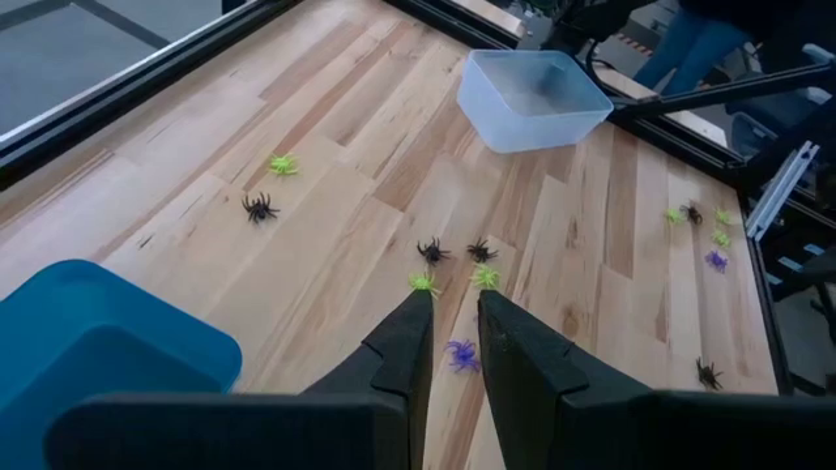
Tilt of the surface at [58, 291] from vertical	7 deg
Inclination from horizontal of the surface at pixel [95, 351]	1 deg
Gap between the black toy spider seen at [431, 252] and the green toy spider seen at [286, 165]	14.0 centimetres
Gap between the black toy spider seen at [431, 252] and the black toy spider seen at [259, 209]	13.4 centimetres
